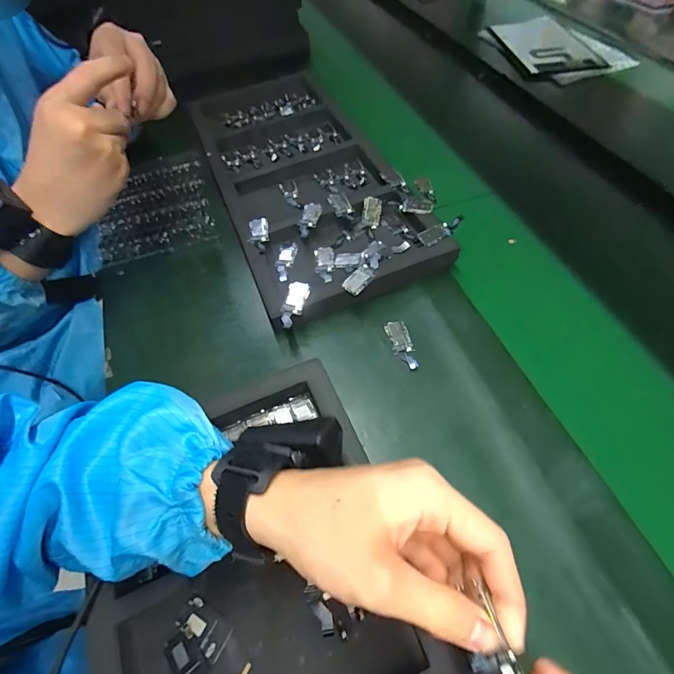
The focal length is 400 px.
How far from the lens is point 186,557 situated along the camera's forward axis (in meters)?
0.229

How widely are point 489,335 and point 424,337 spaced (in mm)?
67

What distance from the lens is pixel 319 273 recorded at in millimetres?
461

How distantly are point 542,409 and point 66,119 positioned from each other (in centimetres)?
46.9

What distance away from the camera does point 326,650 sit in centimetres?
27.0

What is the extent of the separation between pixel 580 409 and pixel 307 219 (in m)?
0.382

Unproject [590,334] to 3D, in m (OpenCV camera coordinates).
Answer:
(0.285, -0.003, 0.448)

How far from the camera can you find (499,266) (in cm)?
47.9

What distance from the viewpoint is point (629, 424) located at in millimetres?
422

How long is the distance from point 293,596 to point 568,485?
23.2cm

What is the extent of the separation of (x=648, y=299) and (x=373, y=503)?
85.5 cm

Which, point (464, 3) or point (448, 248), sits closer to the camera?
point (448, 248)

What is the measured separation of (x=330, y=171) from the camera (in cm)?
56.8

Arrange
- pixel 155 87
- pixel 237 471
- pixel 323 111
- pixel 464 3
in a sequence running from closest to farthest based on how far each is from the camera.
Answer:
1. pixel 237 471
2. pixel 155 87
3. pixel 323 111
4. pixel 464 3

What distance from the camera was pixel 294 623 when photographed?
0.280 metres

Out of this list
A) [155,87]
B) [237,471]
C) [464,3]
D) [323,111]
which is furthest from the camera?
[464,3]

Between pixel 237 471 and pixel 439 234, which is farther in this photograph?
pixel 439 234

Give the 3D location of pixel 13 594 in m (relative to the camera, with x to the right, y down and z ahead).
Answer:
(-0.202, 0.161, 0.249)

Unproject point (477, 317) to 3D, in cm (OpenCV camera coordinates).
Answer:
(15.0, -2.1, 42.5)

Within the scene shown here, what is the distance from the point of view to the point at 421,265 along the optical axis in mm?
438

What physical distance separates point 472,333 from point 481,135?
1478 mm

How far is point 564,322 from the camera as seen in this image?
455mm

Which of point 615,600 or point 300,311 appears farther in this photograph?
point 300,311
